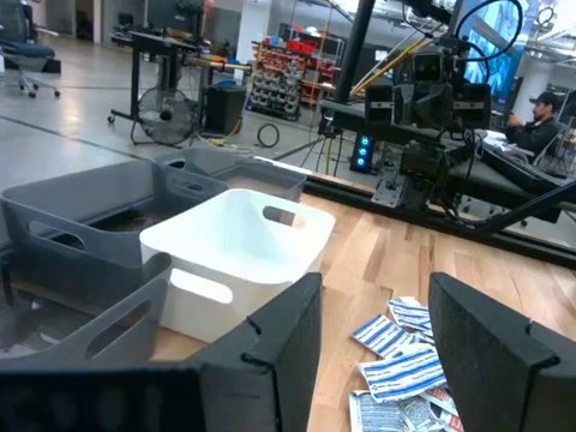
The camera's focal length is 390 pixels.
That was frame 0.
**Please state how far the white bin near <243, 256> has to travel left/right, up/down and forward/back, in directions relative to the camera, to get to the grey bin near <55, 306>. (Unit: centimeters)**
12.3cm to the left, 3.0cm down, 13.7cm back

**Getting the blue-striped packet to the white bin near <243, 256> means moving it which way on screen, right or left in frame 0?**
left

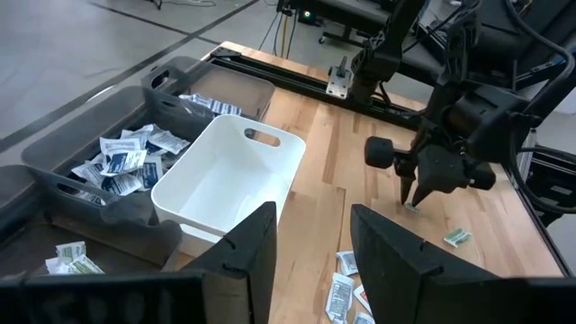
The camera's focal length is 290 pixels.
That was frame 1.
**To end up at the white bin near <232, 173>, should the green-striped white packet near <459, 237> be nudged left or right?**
left

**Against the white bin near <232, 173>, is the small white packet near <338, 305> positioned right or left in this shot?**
right

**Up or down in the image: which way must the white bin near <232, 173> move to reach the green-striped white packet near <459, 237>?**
down

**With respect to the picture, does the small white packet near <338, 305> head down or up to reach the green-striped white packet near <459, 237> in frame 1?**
up

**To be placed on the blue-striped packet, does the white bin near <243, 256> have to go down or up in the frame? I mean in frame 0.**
down

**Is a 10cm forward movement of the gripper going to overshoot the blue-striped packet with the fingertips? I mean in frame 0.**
no

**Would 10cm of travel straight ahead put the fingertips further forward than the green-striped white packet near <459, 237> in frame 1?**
no

